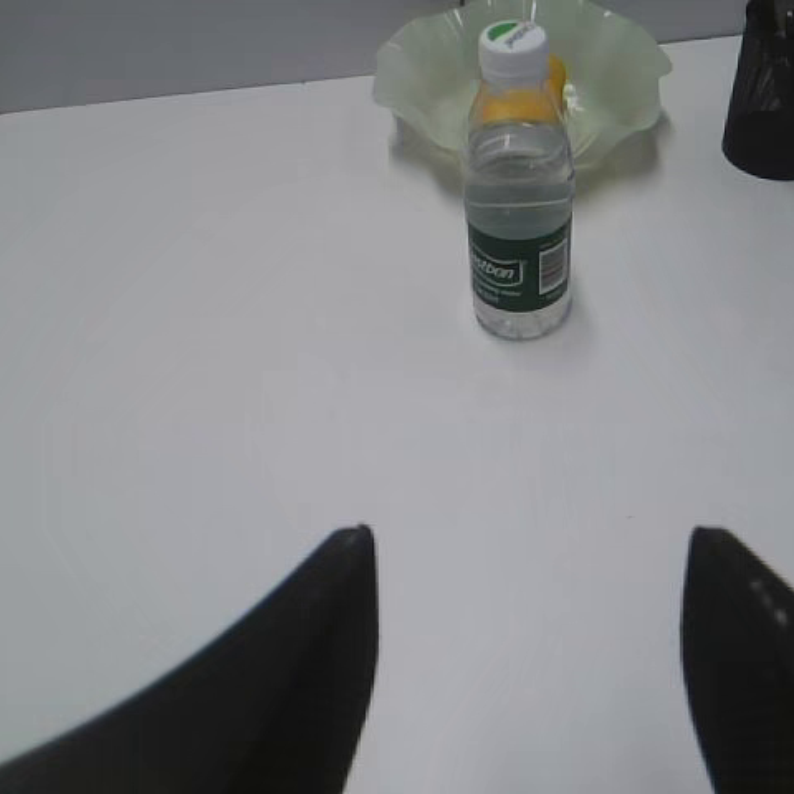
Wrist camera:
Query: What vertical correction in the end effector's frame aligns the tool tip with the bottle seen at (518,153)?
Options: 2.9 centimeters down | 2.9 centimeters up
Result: 2.9 centimeters up
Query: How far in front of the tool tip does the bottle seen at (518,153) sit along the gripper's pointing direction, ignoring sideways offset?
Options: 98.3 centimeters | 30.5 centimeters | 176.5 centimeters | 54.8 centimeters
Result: 30.5 centimeters
